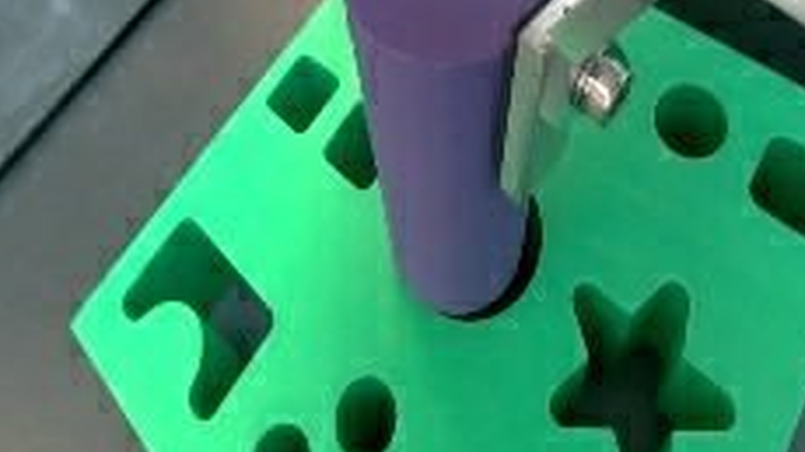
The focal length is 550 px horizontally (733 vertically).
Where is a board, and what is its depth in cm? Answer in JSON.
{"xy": [775, 408], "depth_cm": 16.8}
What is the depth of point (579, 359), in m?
0.184
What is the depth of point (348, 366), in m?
0.197
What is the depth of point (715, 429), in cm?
18.5
